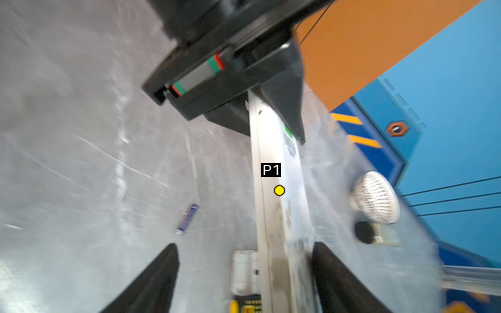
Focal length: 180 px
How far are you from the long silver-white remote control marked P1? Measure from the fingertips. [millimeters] ~40 mm
